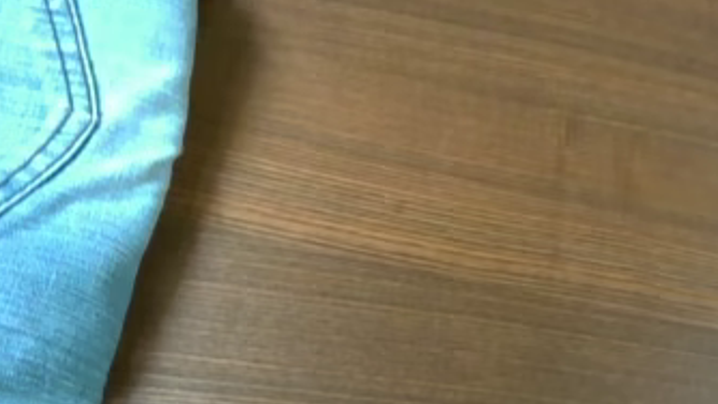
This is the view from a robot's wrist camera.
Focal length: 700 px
Could you figure out which of the spot at pixel (80, 194) and the spot at pixel (602, 293) is farther away? -> The spot at pixel (602, 293), I'd say.
If you stretched a string from the spot at pixel (80, 194) straight to the spot at pixel (463, 192), how long would it be? -> Around 15.9 cm.
distance the spot at pixel (544, 179) and the spot at pixel (254, 7) -> They're about 16.4 cm apart.
camera to the spot at pixel (544, 179) distance pls -> About 33.2 cm from the camera.
Let me know the depth of the spot at pixel (256, 239). -> It's 30.1 cm away.
how far is it the spot at pixel (256, 239) to the spot at pixel (278, 134) -> The distance is about 5.3 cm.
Compute the depth of the spot at pixel (463, 192) in camera coordinates. -> 32.3 cm from the camera.
Check: the spot at pixel (254, 7) nearer than 50 cm to camera? -> yes
